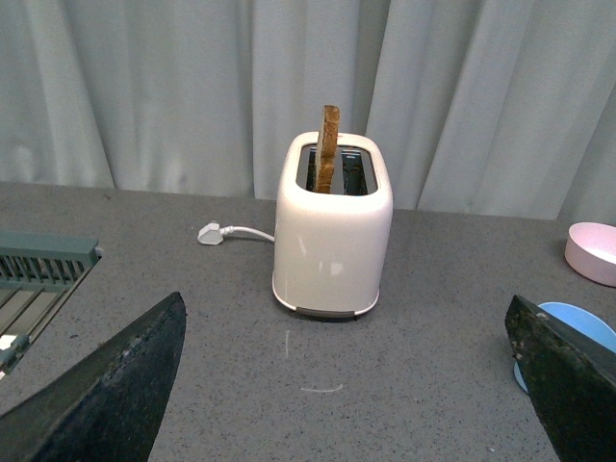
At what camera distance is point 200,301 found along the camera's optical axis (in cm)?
49.3

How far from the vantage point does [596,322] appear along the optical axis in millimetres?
383

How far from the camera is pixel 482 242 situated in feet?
2.13

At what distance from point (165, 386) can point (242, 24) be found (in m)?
0.61

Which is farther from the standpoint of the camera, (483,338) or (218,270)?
(218,270)

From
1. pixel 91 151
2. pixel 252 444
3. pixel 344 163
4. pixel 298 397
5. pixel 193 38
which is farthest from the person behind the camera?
pixel 91 151

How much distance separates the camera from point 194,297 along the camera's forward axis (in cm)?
49.8

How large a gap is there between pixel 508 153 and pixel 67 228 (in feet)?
2.46

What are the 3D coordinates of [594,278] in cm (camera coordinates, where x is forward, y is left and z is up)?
(56.8, -42.8, -6.3)

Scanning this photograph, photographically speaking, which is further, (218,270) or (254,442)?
(218,270)

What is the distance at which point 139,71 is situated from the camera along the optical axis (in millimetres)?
626

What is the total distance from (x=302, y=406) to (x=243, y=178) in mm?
454

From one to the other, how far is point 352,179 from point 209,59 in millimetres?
303

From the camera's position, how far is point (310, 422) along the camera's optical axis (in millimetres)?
367

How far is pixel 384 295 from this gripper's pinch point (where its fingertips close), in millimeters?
435

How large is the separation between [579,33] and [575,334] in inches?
25.74

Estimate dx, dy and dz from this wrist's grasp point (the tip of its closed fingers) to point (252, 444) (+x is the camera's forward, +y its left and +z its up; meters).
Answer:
(0.245, 0.060, -0.170)

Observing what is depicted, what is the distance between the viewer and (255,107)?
0.63m

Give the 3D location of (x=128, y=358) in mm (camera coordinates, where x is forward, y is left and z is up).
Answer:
(73, 34, -23)

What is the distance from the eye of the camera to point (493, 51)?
558mm

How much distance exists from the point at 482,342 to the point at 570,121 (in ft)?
1.33

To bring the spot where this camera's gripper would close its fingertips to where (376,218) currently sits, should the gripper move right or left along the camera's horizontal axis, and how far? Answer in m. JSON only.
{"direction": "right", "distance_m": 0.061}

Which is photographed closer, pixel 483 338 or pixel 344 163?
pixel 483 338

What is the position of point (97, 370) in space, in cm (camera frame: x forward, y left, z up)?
(7.0, 3.8, -2.4)

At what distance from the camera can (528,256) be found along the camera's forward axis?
2.027 ft

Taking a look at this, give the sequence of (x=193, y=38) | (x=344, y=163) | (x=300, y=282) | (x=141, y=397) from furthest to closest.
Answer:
(x=193, y=38) > (x=344, y=163) > (x=300, y=282) > (x=141, y=397)

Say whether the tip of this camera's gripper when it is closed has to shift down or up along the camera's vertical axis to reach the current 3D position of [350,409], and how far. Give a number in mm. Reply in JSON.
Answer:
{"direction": "down", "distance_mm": 153}
